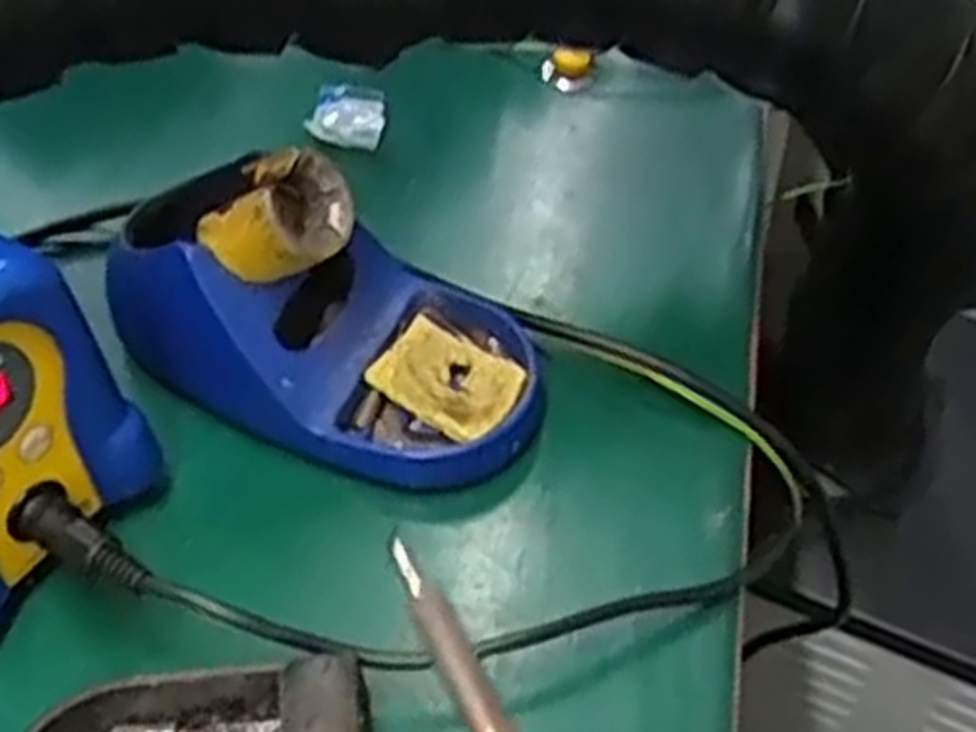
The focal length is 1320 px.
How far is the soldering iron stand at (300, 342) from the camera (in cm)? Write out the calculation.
Endpoints: (159, 195), (491, 480)
Actual size ≈ 14.8 cm
Apparent size = sqrt((491 - 159)^2 + (480 - 195)^2) = 438 px
Distance from the camera = focal length * actual size / apparent size = 1320 * 14.8 / 438 = 44.6 cm
